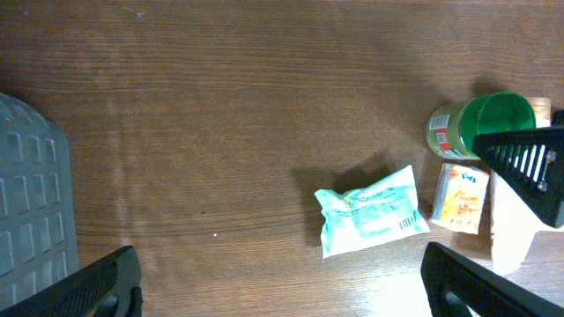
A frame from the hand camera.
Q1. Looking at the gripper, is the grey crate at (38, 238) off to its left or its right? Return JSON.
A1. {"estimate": "left"}

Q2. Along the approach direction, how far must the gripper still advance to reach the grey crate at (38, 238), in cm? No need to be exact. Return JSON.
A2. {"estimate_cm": 11}

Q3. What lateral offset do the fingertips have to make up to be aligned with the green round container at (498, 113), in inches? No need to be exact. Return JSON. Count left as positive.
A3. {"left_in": -8}

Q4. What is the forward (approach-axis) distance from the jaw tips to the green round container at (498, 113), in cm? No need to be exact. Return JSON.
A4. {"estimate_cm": 20}

